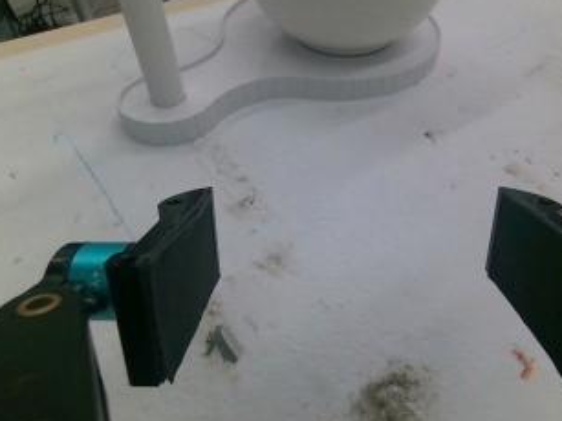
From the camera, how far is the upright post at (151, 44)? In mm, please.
Roughly 213 mm from the viewpoint.
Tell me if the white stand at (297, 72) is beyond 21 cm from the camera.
yes
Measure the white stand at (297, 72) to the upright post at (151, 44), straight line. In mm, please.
Close to 92 mm.
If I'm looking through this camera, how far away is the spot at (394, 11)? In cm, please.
It's about 22.9 cm away.
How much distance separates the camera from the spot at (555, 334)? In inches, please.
Roughly 3.0 in.
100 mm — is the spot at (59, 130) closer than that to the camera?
no
